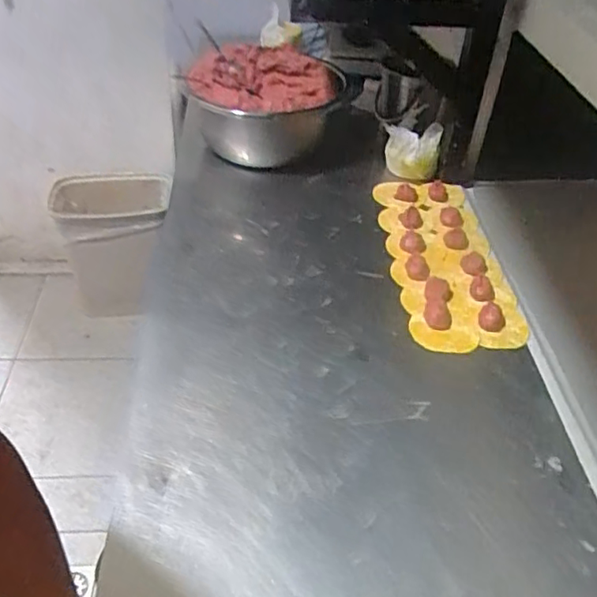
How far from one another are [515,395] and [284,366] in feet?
0.868

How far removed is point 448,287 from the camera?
30.81 inches

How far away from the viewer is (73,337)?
5.815 feet

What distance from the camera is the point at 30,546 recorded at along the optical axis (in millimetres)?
372

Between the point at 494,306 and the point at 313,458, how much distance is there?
0.330m

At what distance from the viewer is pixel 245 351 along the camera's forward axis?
0.693 metres

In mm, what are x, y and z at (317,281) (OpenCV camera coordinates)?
(26, -23, 788)

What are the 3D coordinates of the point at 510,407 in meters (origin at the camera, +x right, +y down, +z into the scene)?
(0.236, 0.121, 0.647)

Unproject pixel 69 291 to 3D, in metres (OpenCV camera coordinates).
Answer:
(-0.702, -0.021, 1.789)

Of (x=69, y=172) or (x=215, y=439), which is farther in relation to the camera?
(x=69, y=172)

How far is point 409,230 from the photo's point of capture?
866 mm

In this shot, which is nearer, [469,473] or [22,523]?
[22,523]

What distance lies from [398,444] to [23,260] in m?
1.607

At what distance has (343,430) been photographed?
2.046 feet

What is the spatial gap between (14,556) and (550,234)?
44.09 inches

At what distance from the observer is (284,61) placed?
1000mm

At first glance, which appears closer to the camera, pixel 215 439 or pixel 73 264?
pixel 215 439

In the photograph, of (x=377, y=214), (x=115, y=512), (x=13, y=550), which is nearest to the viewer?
(x=13, y=550)

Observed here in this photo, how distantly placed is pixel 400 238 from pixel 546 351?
25.4 cm

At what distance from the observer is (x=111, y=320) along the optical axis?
1.740 m

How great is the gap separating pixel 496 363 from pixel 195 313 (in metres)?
0.377

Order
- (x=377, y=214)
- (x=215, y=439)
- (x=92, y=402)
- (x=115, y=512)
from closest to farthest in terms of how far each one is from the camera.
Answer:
1. (x=115, y=512)
2. (x=215, y=439)
3. (x=377, y=214)
4. (x=92, y=402)

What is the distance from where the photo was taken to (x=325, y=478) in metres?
0.584
